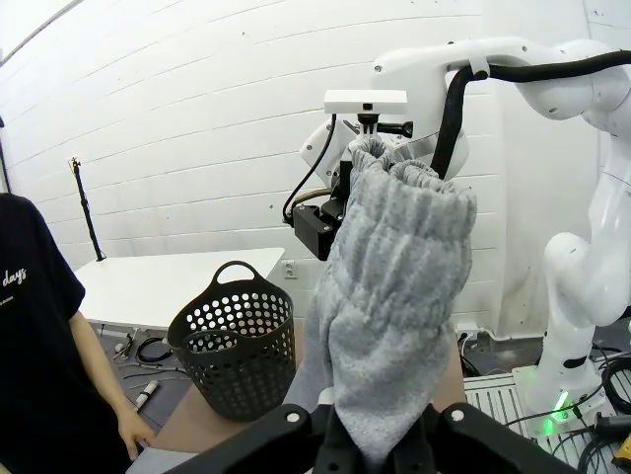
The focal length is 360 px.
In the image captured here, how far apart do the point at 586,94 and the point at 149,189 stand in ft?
6.899

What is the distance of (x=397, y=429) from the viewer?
0.083 meters

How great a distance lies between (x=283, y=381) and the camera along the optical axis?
63.2 cm

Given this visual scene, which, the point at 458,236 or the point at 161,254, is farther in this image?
the point at 161,254

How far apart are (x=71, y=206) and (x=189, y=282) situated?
160.4 centimetres

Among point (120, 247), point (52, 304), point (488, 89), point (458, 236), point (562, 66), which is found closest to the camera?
point (458, 236)

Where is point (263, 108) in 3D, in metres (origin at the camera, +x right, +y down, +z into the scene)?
(-0.252, -0.668, 1.692)

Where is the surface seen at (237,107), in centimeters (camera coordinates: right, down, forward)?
(-39.4, -68.8, 171.2)

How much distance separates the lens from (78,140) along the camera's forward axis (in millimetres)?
1941

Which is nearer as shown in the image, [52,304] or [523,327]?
[52,304]

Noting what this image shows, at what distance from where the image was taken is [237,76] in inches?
65.33

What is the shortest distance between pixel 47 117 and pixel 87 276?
1379mm

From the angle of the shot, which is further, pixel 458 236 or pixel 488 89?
pixel 488 89

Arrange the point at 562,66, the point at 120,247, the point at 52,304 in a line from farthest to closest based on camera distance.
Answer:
the point at 120,247
the point at 52,304
the point at 562,66

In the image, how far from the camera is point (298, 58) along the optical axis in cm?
158.3

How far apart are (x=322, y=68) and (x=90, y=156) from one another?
1.573 meters

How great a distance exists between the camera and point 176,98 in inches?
68.67

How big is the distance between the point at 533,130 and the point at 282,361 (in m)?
1.554

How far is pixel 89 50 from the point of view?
66.77 inches

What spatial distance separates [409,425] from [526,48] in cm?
45.4

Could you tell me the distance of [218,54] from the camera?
5.350ft

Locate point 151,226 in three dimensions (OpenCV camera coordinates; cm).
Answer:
(-100.4, -9.3, 204.7)

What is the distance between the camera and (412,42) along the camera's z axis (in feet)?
4.765
